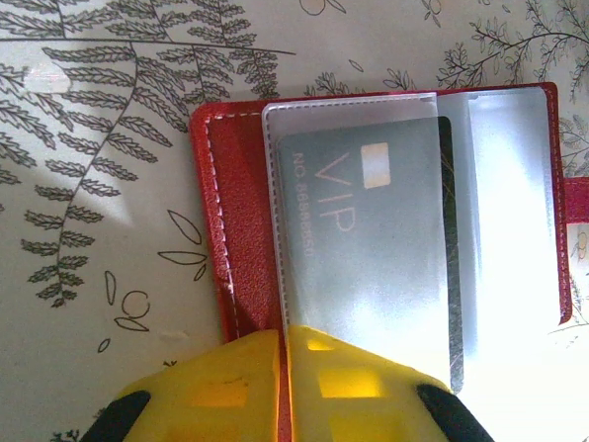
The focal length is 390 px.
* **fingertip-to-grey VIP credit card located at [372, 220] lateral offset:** Right 24 mm.
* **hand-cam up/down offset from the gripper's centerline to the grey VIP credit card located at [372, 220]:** Up 22 mm.
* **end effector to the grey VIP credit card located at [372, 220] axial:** 23 mm.
